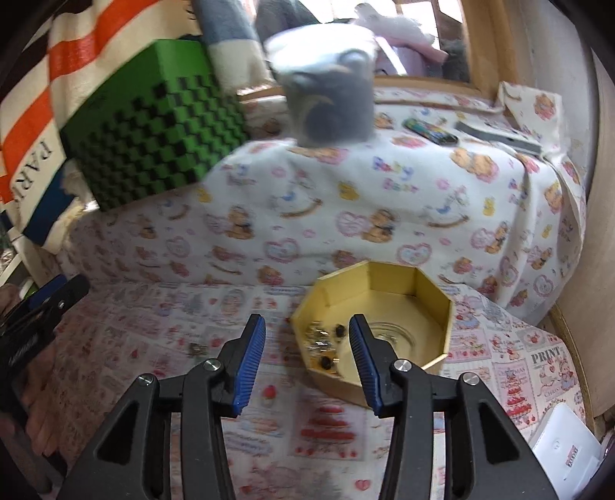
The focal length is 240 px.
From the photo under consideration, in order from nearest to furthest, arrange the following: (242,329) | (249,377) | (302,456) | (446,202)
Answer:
(249,377), (302,456), (446,202), (242,329)

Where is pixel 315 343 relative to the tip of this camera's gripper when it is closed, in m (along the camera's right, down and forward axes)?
(0.006, 0.036, 0.065)

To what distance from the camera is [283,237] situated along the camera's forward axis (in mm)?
224

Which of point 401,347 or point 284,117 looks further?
point 284,117

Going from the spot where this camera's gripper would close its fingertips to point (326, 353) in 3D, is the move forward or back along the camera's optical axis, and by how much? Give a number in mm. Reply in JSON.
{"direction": "forward", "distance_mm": 60}

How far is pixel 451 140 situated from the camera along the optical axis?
0.15m

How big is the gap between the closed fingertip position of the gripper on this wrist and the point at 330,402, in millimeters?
80

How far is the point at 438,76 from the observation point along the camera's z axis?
0.846ft

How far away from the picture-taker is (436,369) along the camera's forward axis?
13.1 cm

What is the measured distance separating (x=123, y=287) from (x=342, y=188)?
0.38 m

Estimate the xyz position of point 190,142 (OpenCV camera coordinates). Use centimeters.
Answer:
(-9.3, -9.2, 15.4)

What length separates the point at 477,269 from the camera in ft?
0.69

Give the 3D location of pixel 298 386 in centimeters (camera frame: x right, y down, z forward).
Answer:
(-0.8, 10.3, 17.1)

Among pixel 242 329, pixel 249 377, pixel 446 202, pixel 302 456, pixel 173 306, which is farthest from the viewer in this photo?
pixel 173 306

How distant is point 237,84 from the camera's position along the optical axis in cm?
16.6

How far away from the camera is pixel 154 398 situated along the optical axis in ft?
0.18

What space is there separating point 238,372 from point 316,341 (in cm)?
13.1

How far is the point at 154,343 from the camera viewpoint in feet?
0.71

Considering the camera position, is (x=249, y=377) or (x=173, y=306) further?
(x=173, y=306)

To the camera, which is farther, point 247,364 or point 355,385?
point 355,385

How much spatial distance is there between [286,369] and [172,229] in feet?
0.63

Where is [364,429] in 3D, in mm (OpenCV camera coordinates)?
(41, 124, 135)

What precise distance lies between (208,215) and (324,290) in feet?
0.45

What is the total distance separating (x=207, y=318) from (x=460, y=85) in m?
0.45

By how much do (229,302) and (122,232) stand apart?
18.5 centimetres

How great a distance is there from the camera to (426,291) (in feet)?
0.63

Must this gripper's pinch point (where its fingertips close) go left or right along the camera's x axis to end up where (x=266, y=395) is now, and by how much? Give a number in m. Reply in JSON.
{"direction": "left", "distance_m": 0.034}
